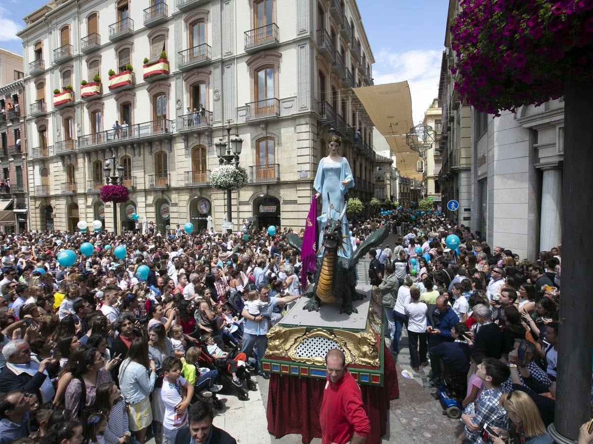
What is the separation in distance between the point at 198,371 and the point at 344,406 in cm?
266

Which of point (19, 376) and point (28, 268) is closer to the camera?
point (19, 376)

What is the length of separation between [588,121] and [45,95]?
3825cm

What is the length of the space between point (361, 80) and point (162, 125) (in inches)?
756

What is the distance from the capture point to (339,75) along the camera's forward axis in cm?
2378

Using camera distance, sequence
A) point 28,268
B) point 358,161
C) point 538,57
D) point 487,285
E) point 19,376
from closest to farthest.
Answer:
point 538,57 < point 19,376 < point 487,285 < point 28,268 < point 358,161

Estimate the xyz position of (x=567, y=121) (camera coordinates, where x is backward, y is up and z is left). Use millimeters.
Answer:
(-2779, 815, -2186)

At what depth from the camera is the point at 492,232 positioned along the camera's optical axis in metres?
11.1

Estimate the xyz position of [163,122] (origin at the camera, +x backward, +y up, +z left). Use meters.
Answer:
(-22.97, 6.58, 8.80)

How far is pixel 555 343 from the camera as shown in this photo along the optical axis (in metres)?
3.83

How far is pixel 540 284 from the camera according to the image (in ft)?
19.8

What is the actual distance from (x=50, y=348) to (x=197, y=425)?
289 centimetres

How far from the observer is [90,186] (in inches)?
1090

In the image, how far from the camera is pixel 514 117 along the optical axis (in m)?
9.62

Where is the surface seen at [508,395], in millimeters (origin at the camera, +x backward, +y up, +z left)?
(-2928, -1474, -1801)

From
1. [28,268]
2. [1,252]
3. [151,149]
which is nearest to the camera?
[28,268]

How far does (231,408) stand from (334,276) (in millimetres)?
2568

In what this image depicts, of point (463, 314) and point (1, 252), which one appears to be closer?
point (463, 314)

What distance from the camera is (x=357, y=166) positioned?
29557mm

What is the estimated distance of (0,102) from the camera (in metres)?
34.7

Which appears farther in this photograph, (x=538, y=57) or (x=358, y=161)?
(x=358, y=161)

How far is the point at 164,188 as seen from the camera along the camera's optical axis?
2344cm

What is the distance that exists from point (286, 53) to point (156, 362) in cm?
1870
